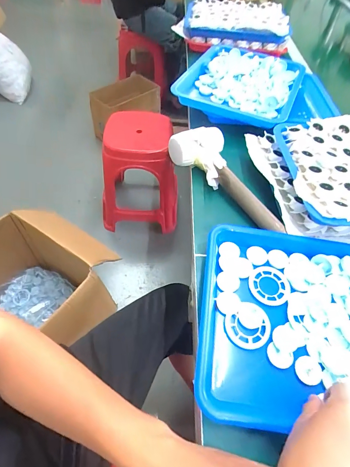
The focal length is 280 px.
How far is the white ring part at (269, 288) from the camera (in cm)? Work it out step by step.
Opposite edges: (248, 286), (290, 286)
Physical size ≈ 5.9 cm
Size in the image = 290 - 248 = 42 px
Depth = focal length * physical size / size in the image = 280 * 5.9 / 42 = 39.3 cm
